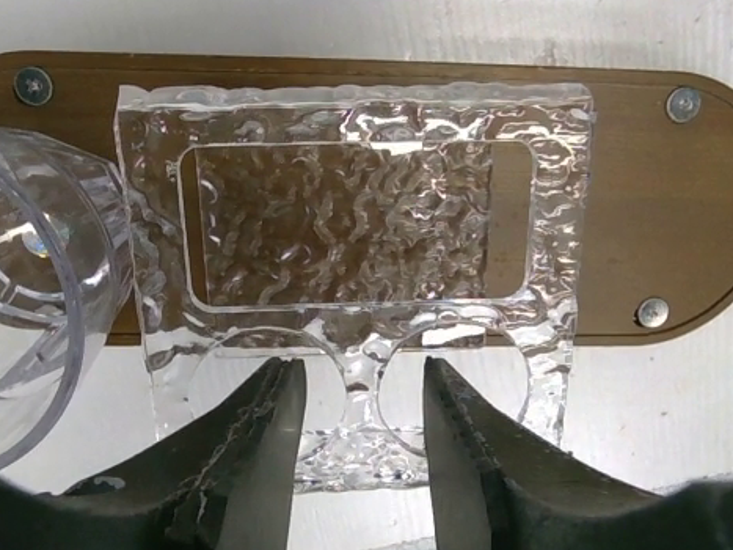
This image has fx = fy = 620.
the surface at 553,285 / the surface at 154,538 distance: 10.2 centimetres.
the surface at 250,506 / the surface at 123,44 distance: 18.9 centimetres.
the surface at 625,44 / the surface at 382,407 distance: 17.5 centimetres.
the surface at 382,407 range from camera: 14.0 centimetres.
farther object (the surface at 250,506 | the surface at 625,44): The surface at 625,44.
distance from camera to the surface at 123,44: 22.0 centimetres.
